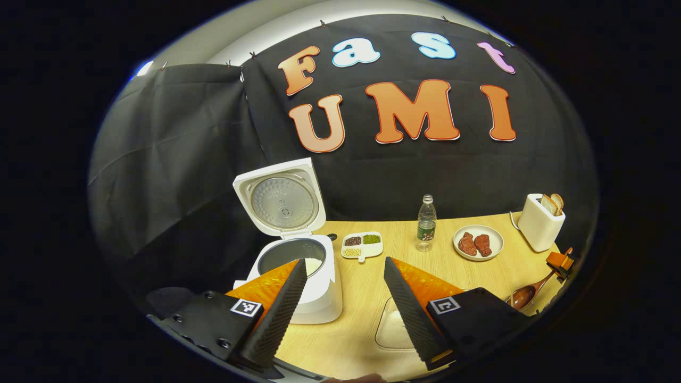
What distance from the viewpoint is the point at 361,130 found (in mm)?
710

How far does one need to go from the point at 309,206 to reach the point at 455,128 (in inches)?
25.45

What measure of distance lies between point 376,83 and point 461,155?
0.49 metres

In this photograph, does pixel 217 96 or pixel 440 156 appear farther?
pixel 217 96

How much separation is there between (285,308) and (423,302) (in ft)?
0.27

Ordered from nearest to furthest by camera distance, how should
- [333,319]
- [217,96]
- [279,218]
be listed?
[333,319]
[279,218]
[217,96]

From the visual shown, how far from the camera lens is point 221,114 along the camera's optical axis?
717 millimetres

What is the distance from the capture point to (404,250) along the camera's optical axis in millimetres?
544

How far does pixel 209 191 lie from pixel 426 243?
0.96 meters

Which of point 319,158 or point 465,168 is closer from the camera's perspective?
point 465,168

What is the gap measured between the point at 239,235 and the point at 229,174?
0.39 meters

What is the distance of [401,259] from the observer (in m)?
0.50

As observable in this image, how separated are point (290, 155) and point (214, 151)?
0.46m

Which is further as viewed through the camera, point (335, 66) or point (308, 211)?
point (335, 66)

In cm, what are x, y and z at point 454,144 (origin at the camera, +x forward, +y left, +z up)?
(55.7, -46.2, 22.9)

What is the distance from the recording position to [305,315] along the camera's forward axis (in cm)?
26.7

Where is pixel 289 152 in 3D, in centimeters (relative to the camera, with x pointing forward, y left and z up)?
(96.9, 31.4, 28.5)

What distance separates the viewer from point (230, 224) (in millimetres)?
758

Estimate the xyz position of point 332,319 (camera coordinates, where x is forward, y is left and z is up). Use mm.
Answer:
(307, 21, -346)

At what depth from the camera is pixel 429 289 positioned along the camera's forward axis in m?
0.08

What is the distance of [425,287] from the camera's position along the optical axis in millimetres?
86

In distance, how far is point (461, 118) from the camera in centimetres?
49.3

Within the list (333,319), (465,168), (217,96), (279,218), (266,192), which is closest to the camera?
(333,319)
